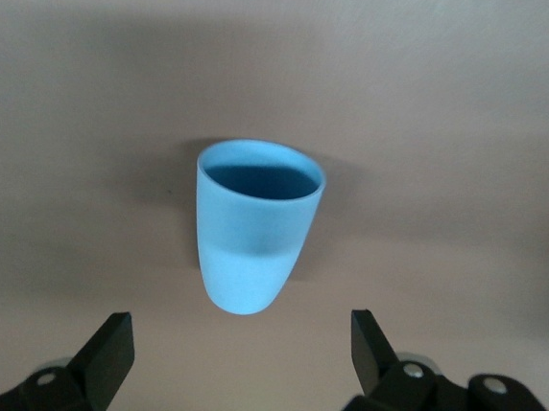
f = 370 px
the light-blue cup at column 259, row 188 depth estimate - 26.8 cm.
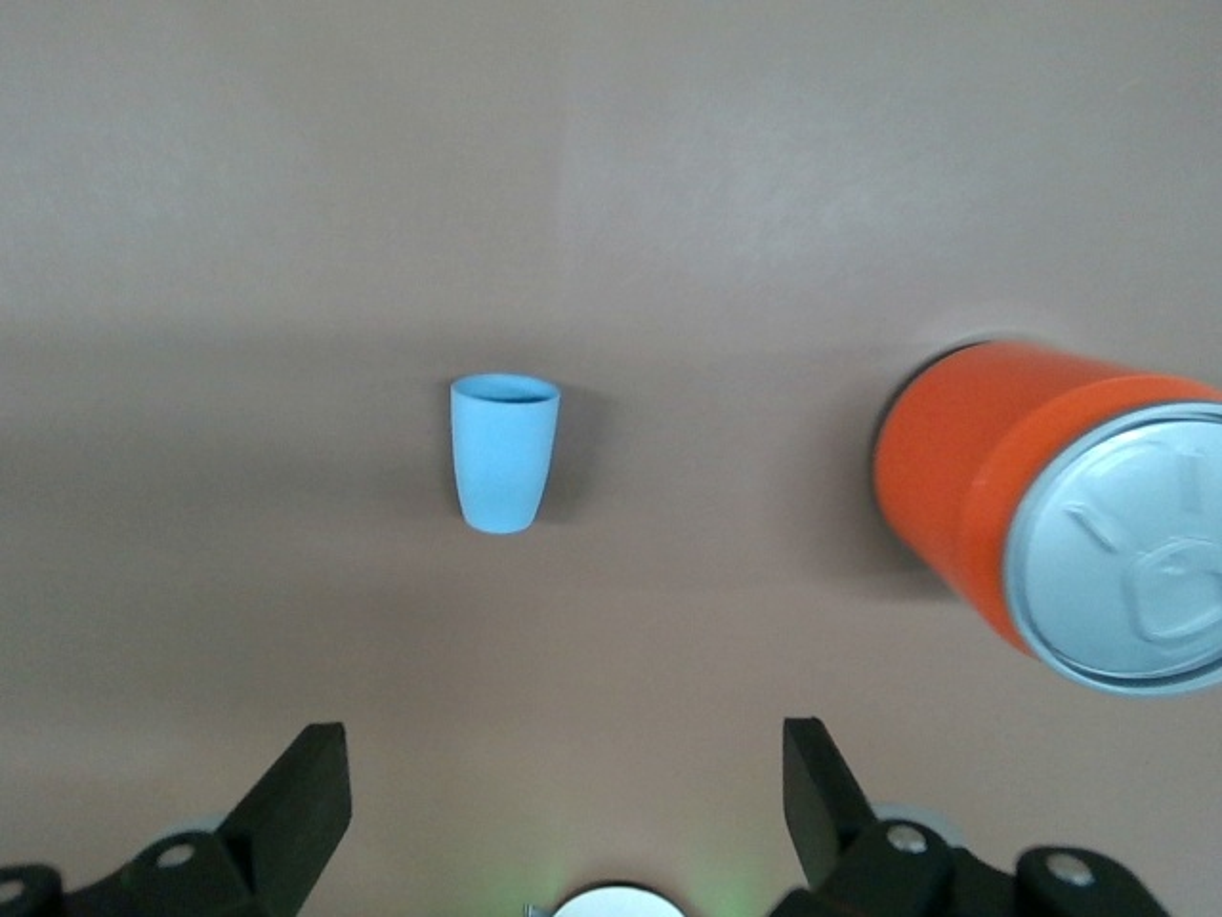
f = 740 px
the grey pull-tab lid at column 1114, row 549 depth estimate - 38.3 cm.
